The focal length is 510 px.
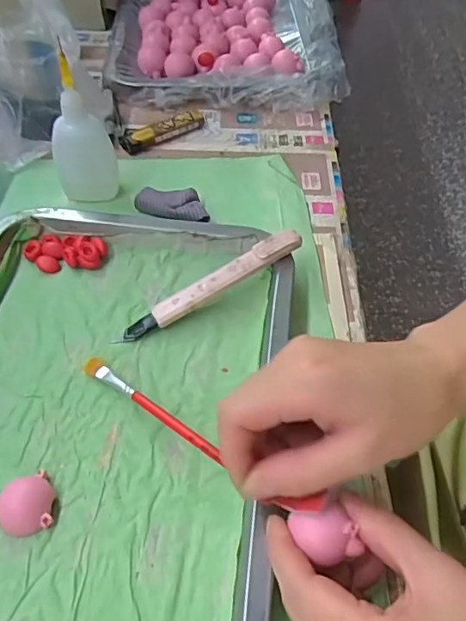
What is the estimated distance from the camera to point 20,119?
0.428 meters

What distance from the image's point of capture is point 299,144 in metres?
0.472

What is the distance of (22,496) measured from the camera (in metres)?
0.252

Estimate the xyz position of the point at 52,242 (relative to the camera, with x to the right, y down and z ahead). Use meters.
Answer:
(-0.128, -0.048, 0.365)

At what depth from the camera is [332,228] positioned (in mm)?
399

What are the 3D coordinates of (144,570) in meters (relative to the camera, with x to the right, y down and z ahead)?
(-0.042, 0.124, 0.237)

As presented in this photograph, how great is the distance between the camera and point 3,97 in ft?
1.346

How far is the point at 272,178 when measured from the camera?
0.433 meters

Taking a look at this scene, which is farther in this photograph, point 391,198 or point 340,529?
point 391,198

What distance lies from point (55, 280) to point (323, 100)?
1.033ft

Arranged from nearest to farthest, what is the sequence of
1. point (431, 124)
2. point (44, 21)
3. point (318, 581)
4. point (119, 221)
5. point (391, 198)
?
point (318, 581)
point (119, 221)
point (44, 21)
point (391, 198)
point (431, 124)

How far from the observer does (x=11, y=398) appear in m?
0.297

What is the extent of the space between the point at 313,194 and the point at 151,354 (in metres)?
0.201

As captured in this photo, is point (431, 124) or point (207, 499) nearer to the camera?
point (207, 499)

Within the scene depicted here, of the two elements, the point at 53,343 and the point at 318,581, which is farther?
the point at 53,343

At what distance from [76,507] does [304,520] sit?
0.120 m

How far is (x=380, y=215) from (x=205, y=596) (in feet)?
4.643

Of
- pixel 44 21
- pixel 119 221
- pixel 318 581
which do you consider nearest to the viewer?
pixel 318 581

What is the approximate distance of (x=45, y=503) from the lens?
255 mm

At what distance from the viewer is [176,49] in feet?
1.720

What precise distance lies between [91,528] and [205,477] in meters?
0.062

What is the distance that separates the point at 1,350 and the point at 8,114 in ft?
0.701

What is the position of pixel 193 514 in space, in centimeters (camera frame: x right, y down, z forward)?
(-2.0, 10.5, 25.6)
